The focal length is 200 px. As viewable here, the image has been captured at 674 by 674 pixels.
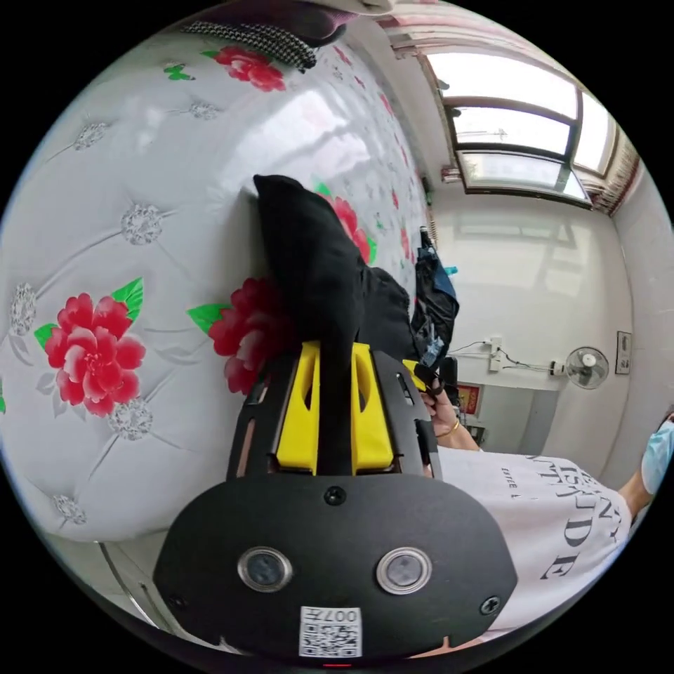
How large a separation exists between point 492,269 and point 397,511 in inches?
88.22

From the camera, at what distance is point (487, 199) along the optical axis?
1430 millimetres

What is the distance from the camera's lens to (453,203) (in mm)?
1670

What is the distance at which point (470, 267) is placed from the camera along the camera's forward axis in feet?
5.412

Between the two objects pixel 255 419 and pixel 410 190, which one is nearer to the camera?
pixel 255 419

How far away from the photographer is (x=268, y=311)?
20.2 cm

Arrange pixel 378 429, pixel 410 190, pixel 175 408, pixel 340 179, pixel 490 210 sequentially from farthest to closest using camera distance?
pixel 490 210 → pixel 410 190 → pixel 340 179 → pixel 175 408 → pixel 378 429

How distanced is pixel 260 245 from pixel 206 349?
0.117m

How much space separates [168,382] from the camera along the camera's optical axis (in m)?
0.124

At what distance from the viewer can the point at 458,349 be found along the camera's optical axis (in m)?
1.670

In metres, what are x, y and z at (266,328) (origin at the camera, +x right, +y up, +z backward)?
(-0.078, 0.014, -0.204)

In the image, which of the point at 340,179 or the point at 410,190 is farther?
the point at 410,190

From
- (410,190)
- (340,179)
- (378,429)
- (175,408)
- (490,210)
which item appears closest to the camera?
(378,429)

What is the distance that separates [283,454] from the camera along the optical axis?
0.062 metres

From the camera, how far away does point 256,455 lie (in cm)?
6.0

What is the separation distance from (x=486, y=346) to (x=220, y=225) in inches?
79.37

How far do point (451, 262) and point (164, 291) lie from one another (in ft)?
7.349

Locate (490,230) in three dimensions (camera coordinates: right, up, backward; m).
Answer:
(1.579, 1.156, -1.492)

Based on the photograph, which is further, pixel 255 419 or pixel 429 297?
pixel 429 297

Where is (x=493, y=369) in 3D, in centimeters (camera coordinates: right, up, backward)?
(138.4, -24.8, -143.8)

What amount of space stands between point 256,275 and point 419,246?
1154mm

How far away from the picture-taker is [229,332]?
0.171 metres

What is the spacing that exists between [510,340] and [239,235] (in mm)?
2078
